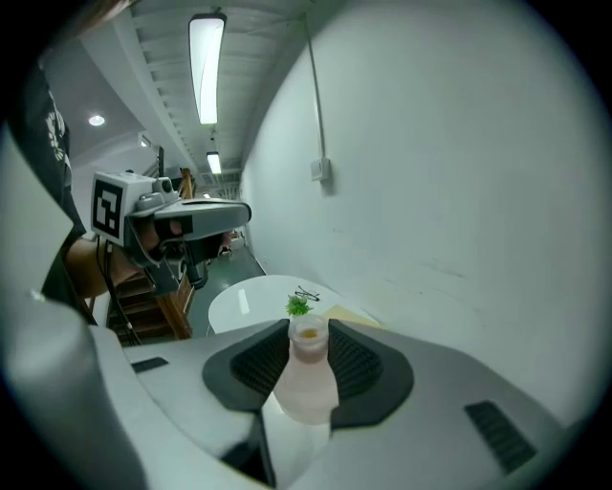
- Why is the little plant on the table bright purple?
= It's actually green.
- What depth does the camera see the spot at (247, 187) at, in cm? Digits only.
= 246.5
- Please report the distance between the lens and the white table at (251, 299). Measure in cm. Digits only.
= 69.3
- Find the real distance, not the image one, between the white table at (251, 299) and the spot at (377, 198). Measure in cm. Digits only.
= 71.3
- Report the point-to-point distance between the spot at (222, 304) and the spot at (315, 181). Measure in cm. Digits only.
= 76.7
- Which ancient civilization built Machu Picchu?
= Machu Picchu was built by the Inca civilization.
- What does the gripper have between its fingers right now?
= It is holding a small pale, translucent bottle or vase with an open round top.
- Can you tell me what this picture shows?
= A gripper holds a pale bottle-like object near a round white table beside a white wall, while a person on the left holds another gripper device with a black-and-white marker on it.
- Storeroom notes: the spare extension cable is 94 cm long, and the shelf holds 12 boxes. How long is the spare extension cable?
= The spare extension cable is 94 cm long.
